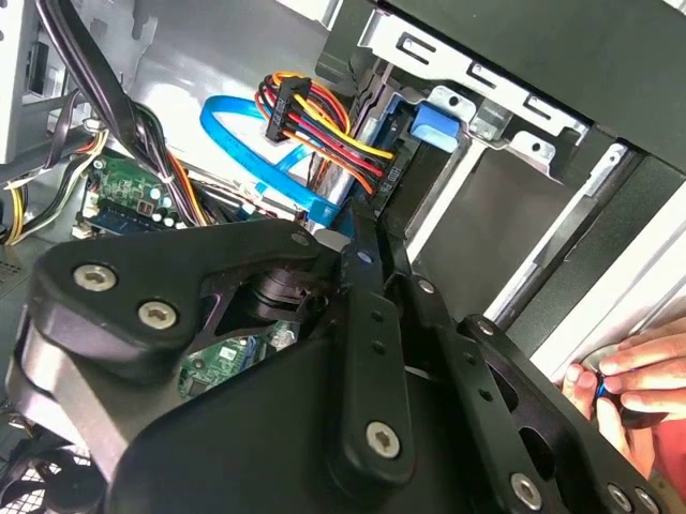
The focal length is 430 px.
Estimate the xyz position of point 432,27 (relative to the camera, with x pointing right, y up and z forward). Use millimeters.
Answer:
(27, 67, 124)

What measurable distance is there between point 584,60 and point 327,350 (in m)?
0.12

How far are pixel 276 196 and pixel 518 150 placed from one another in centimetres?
15.1

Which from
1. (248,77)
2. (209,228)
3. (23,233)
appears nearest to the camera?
(209,228)

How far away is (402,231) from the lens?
5.95 inches

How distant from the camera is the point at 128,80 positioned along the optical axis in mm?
233

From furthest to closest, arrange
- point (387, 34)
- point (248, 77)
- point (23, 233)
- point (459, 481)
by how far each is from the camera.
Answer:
point (23, 233), point (248, 77), point (387, 34), point (459, 481)

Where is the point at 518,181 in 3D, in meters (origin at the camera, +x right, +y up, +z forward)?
(0.096, 0.040, 0.230)

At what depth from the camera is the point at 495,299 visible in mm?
175

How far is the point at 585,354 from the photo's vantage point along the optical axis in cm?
40.7

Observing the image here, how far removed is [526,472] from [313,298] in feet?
0.21

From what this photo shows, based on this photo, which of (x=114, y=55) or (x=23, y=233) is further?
(x=23, y=233)

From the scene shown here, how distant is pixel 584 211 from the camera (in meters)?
0.15

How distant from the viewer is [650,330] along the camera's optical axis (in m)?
0.38

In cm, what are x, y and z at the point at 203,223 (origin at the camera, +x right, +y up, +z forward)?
(-8.5, 2.0, 26.3)

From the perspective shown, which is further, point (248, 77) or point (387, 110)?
point (248, 77)

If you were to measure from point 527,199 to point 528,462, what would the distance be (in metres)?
0.16

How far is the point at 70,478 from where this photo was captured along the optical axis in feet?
1.06

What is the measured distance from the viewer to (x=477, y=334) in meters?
0.11

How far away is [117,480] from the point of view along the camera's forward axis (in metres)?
0.05

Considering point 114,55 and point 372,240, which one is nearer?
point 372,240

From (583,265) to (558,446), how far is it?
3.52 inches
